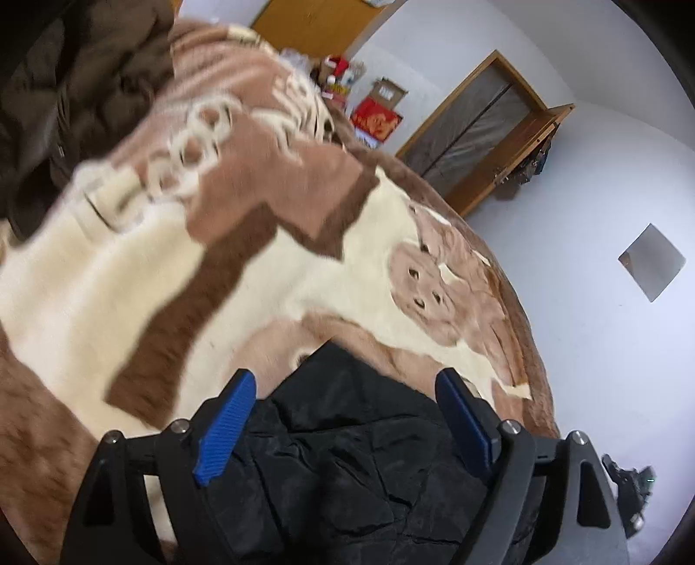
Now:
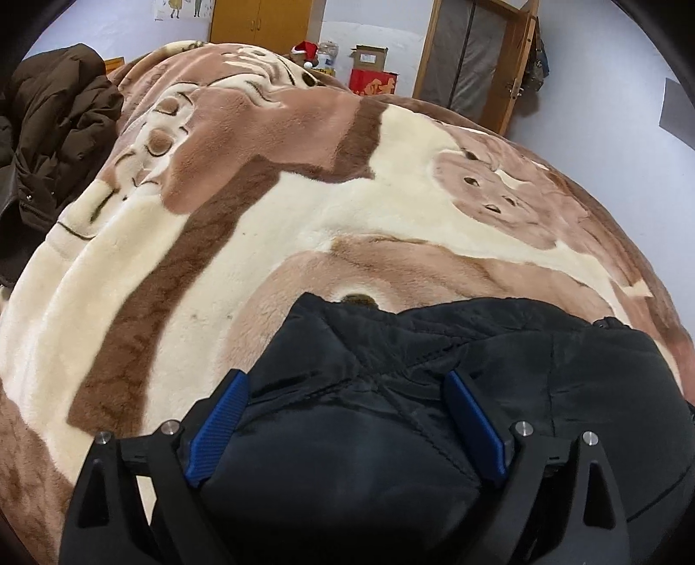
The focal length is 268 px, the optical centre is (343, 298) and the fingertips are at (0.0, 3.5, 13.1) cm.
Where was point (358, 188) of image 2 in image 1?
[329, 265]
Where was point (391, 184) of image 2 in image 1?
[353, 265]
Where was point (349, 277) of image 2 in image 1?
[307, 342]
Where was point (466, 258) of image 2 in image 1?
[382, 345]
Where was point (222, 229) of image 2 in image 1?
[231, 275]
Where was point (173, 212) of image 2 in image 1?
[192, 238]
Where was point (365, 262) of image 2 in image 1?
[319, 334]
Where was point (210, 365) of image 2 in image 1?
[220, 380]
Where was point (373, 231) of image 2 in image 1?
[330, 310]
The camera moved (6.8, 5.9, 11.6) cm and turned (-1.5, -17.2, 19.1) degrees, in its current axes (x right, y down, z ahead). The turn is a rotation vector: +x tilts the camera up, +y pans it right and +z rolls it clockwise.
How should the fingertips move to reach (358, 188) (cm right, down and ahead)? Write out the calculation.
Same point in image 1: (329, 265)
Lens distortion: too large to triangulate
Depth by eye: about 28.8 cm
Right of the camera: about 1.6 cm
Down from the camera: about -12.5 cm
From the fingertips = (right, down, depth) - fingertips = (1.6, -12.5, 28.8) - (0.0, 3.5, 13.1) = (1.6, -16.0, 15.7) cm
Between the fingers? no
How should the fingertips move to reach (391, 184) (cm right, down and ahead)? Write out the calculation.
Same point in image 1: (353, 265)
Lens distortion: too large to triangulate
Depth by eye: about 31.9 cm
Right of the camera: about 6.1 cm
Down from the camera: about -14.6 cm
From the fingertips = (right, down, depth) - fingertips = (6.1, -14.6, 31.9) - (0.0, 3.5, 13.1) = (6.1, -18.1, 18.8) cm
Between the fingers? no
